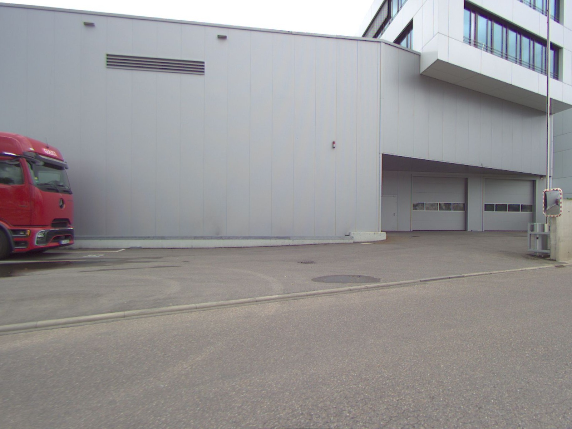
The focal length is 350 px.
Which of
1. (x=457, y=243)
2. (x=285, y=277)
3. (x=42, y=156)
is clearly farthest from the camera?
(x=457, y=243)

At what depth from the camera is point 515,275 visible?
8.25 meters

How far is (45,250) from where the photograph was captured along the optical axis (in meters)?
13.6

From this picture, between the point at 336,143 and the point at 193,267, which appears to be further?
the point at 336,143

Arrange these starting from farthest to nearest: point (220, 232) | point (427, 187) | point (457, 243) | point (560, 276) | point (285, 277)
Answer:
point (427, 187) → point (220, 232) → point (457, 243) → point (560, 276) → point (285, 277)

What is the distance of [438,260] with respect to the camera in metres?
10.2

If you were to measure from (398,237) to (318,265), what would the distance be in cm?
796

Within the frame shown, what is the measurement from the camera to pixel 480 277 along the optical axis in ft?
26.6

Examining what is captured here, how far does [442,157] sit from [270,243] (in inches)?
420

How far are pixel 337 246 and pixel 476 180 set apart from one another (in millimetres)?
15056

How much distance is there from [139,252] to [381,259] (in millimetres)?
8294

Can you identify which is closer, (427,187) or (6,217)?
(6,217)

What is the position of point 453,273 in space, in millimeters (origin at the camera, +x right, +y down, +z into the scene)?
(4110, 1396, 8394)

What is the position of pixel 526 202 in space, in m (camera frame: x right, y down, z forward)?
(17.95, -0.84, 25.12)

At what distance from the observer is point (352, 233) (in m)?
16.3

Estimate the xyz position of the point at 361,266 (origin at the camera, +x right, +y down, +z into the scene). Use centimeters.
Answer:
(205, 134, 937)

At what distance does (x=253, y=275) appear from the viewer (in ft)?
25.7

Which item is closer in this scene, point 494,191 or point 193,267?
point 193,267

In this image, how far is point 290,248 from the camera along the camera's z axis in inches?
527

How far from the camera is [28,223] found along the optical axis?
38.0ft

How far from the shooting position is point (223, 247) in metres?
14.1

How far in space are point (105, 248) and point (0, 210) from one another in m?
3.50

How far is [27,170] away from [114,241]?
4206 millimetres
